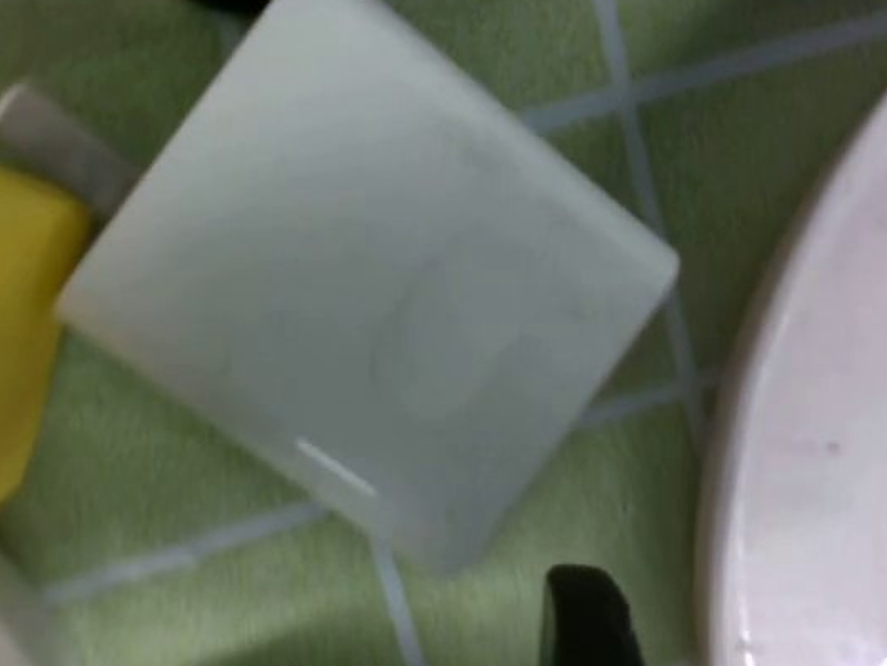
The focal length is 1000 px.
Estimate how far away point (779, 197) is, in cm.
16.4
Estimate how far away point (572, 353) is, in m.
0.138
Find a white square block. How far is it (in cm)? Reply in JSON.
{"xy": [377, 327], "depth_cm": 13.3}
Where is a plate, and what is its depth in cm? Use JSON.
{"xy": [834, 479], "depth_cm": 16.2}
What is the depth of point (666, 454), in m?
0.166
